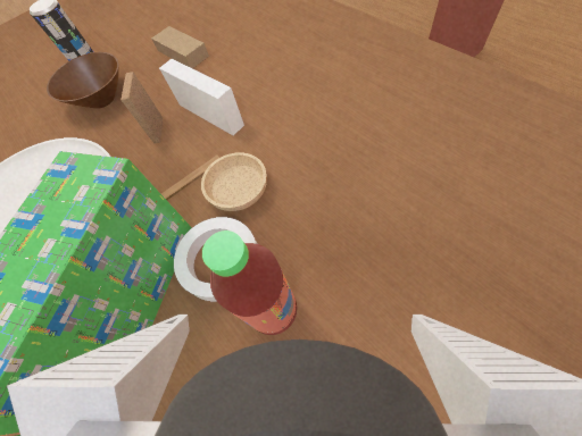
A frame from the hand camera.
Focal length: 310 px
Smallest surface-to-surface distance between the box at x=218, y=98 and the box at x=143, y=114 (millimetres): 40 millimeters
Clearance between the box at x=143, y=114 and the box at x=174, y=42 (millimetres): 137 millimeters
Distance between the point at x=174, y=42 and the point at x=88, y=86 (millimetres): 197 millimeters
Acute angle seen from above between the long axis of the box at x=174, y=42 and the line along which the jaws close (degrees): 41 degrees
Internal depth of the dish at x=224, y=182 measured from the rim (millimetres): 19 millimeters
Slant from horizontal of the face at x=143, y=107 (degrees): 90 degrees
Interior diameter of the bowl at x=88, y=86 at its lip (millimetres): 133 millimeters
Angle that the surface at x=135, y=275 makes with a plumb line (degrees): 0 degrees
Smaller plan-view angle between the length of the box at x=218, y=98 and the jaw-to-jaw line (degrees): 39 degrees
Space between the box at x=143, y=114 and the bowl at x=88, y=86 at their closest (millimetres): 81 millimeters
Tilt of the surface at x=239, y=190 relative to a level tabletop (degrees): 0 degrees
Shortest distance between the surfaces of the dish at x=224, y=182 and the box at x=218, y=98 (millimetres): 62 millimeters
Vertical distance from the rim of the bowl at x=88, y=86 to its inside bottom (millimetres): 52 millimeters
